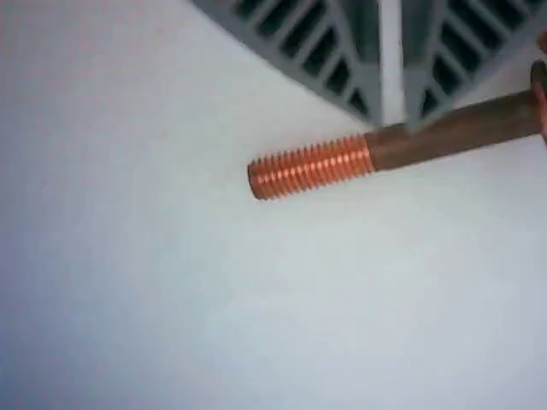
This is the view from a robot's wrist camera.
### in the picture how much farther away point (64,111) is than point (467,300)
Roughly 7.5 cm farther from the camera.

### in the picture how much farther away point (62,117) is than point (497,360)
Roughly 9.0 cm farther from the camera.

### Let me know the depth of point (157,371).
The depth is 17.5 cm.

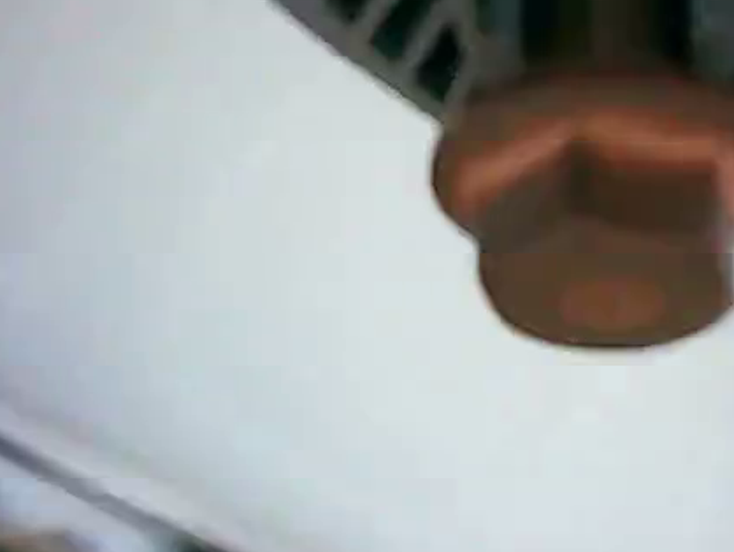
### Let me know the depth of point (283,531).
The depth is 23.1 cm.

